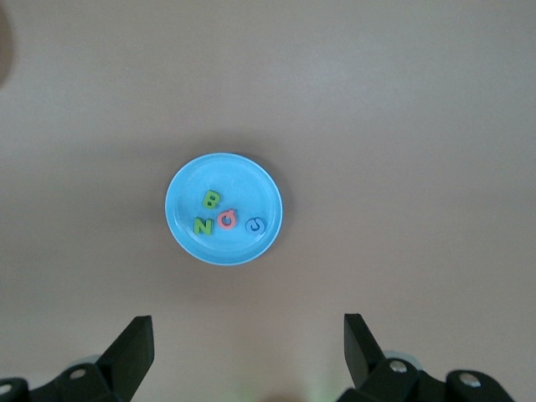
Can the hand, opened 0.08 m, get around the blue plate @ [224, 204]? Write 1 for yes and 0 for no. 0
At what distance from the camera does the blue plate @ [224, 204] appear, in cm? About 56.4 cm.
